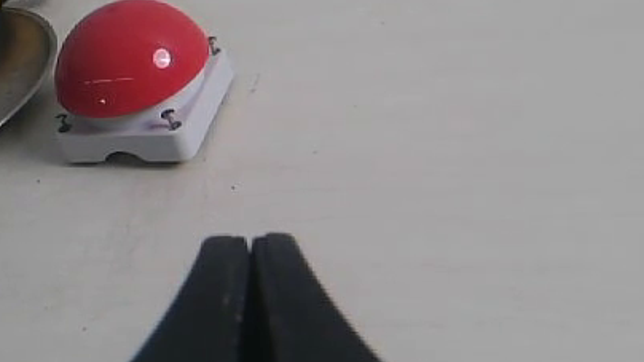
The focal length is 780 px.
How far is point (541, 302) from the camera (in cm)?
31.9
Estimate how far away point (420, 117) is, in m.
0.427
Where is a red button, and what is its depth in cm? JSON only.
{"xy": [136, 50], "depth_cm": 43.6}
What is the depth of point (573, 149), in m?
0.382
